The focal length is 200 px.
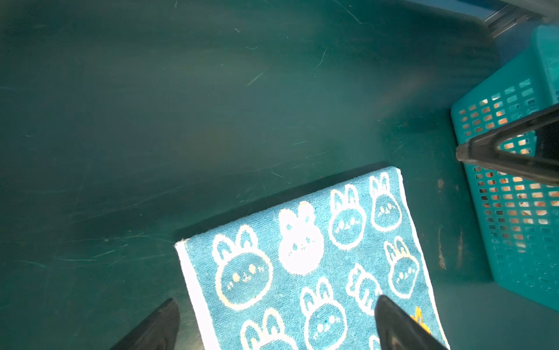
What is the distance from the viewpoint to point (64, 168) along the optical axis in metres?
0.139

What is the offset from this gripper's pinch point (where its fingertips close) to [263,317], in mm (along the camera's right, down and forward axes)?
(-11, 58, 75)

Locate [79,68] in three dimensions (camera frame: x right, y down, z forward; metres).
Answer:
(-0.151, -0.081, 0.149)

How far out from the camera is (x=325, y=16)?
243 mm

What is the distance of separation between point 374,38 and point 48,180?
0.371 metres

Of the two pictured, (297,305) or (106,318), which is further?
(297,305)

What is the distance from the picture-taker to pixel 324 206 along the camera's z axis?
0.648ft

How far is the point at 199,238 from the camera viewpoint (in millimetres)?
156

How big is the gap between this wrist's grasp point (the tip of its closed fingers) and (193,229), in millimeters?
100

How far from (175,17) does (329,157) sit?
0.639ft

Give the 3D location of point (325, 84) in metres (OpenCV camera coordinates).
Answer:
(0.057, -0.108, 0.231)

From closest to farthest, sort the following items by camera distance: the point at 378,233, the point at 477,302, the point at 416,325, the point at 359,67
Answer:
the point at 416,325 < the point at 378,233 < the point at 359,67 < the point at 477,302

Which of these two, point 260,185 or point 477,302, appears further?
point 477,302

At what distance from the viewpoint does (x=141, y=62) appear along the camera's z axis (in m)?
0.164

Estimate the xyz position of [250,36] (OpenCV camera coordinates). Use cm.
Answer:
(-2.7, -14.1, 20.4)

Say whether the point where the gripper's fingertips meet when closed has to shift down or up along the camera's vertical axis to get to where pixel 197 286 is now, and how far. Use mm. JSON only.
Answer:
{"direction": "down", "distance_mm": 25}

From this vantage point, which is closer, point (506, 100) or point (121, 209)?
point (121, 209)

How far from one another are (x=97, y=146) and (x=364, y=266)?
26.3cm

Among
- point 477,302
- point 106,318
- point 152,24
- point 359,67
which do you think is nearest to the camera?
point 106,318

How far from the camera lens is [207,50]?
186 millimetres

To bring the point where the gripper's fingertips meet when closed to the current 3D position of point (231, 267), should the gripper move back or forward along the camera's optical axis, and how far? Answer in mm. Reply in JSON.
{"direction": "forward", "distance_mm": 68}

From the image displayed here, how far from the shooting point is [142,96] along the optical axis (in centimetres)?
16.2

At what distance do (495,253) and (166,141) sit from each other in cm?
45.1

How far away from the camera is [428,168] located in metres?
0.278

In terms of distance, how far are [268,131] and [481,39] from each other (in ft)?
1.607

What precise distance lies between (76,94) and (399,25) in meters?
0.398

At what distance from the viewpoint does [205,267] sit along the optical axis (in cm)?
15.4
